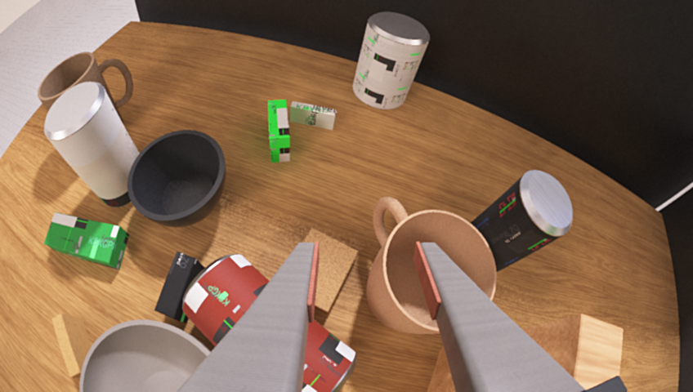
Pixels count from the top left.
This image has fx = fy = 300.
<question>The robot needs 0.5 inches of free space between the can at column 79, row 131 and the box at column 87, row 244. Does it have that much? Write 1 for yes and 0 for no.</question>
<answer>1</answer>
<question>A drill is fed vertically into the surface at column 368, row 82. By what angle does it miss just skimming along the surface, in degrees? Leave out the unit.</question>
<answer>0</answer>
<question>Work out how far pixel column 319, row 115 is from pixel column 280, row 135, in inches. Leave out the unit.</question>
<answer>2.7</answer>
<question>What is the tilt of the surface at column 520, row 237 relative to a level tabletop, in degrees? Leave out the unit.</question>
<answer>90</answer>
